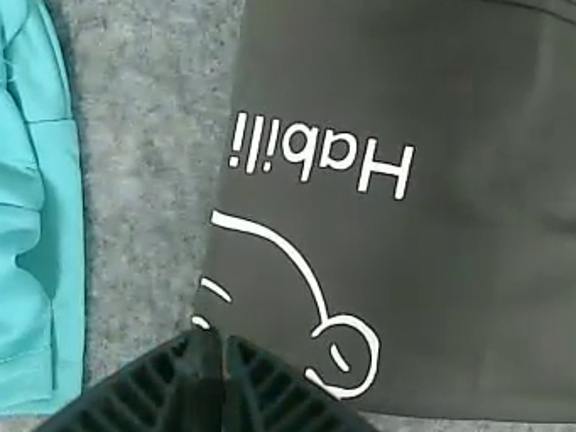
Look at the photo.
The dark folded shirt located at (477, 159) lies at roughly 268 mm from the camera.
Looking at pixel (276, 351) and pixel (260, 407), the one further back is pixel (276, 351).
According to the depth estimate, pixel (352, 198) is 268 mm from the camera.
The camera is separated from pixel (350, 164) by 266 mm.
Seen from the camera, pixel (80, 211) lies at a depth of 267 mm.
